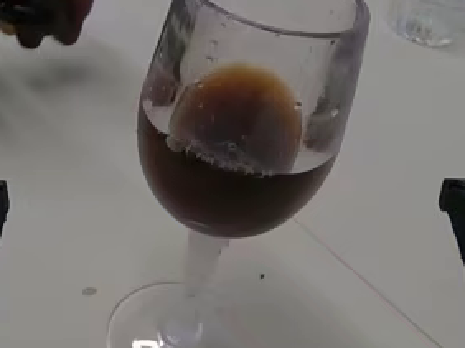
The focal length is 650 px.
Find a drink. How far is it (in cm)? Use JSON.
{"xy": [228, 167], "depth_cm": 19.2}
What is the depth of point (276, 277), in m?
0.33
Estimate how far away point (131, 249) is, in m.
0.33
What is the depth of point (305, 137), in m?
0.19
